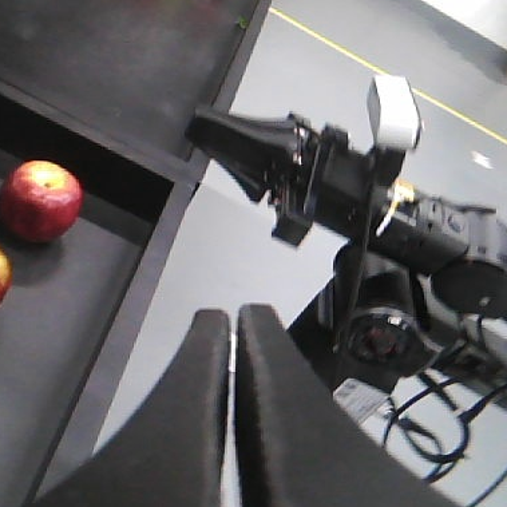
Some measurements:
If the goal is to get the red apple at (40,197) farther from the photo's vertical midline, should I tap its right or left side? right
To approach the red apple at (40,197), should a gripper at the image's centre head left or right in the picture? left
